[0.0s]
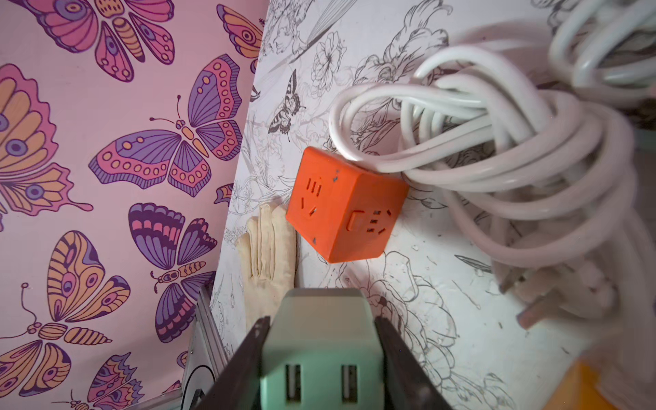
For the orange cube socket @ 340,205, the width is 8.1 cm.
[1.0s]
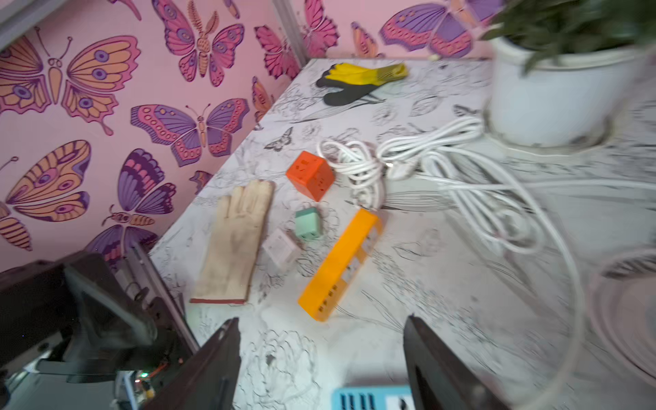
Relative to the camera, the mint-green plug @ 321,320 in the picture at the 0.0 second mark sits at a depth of 8.3 cm.
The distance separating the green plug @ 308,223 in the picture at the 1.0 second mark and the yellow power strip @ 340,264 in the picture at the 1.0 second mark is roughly 10.9 cm.
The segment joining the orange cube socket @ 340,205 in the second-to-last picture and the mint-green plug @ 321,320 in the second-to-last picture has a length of 7.0 cm.
